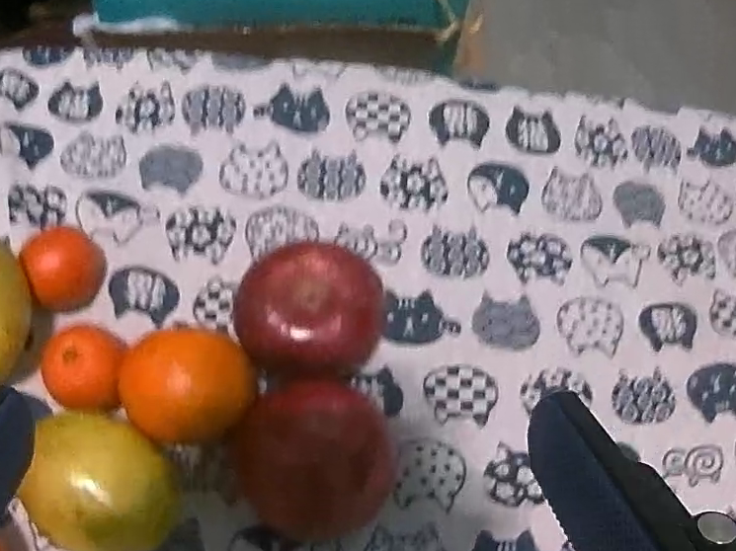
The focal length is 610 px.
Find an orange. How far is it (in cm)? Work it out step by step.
Location: (187, 383)
Endpoints: (119, 386), (256, 386)
Apparent span = 256 - 119 = 137 px
Real span ~ 6.0 cm
Distance from the camera = focal length * real span / apparent span = 610 * 6.0 / 137 = 26.7 cm
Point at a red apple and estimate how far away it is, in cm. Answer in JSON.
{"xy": [313, 450], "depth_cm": 22.7}
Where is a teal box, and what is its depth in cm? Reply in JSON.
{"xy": [269, 5], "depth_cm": 51.2}
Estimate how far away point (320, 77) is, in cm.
38.9
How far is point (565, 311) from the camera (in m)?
0.320
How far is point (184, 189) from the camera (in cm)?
36.7
